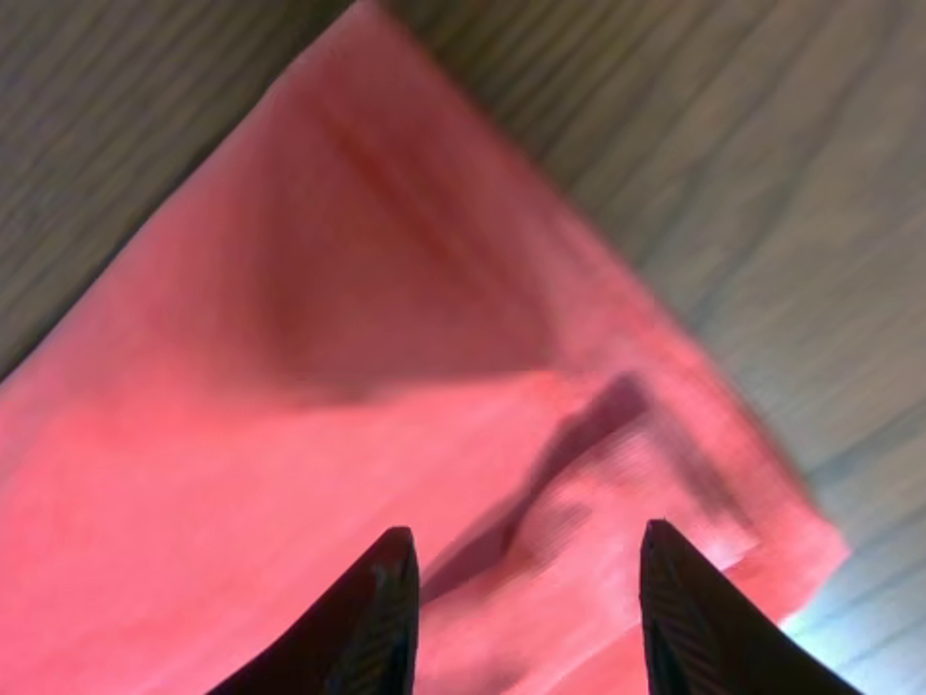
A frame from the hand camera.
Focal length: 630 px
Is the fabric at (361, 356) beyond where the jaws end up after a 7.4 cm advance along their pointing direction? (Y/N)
N
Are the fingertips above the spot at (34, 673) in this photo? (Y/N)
Y
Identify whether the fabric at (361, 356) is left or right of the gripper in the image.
Left
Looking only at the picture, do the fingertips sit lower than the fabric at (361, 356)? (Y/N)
Y
